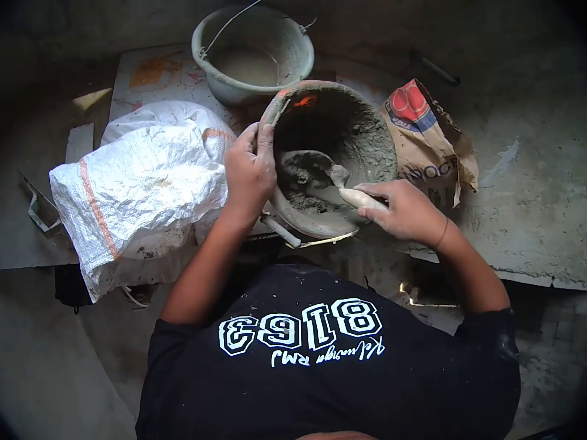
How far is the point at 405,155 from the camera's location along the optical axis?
51.9 cm

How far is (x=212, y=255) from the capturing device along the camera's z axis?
1.008 feet

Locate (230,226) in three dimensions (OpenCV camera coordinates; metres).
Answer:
(-0.087, 0.009, 0.306)

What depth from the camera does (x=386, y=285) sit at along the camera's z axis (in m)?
1.823

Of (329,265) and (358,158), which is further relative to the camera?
(329,265)

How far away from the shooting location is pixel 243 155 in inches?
11.57

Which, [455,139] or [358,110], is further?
[455,139]

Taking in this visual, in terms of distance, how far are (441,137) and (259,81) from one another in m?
0.445

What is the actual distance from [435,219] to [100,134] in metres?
0.669

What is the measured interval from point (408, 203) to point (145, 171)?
374 mm

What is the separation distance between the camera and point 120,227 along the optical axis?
0.230 meters

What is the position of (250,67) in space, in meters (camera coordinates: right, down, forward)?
(-0.098, -0.361, 0.439)

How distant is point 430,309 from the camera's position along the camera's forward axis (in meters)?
1.690

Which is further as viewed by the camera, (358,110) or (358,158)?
(358,158)

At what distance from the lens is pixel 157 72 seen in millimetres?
394

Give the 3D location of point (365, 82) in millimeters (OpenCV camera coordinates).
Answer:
(238, -450, 615)

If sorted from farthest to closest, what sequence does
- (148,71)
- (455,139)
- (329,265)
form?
1. (329,265)
2. (455,139)
3. (148,71)

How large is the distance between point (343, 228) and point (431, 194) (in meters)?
0.605

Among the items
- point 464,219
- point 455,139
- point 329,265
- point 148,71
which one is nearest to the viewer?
point 148,71

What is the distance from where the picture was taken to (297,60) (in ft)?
1.305

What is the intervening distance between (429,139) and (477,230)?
0.536 metres

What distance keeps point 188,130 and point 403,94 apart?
51.9 centimetres

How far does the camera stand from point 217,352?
0.722ft
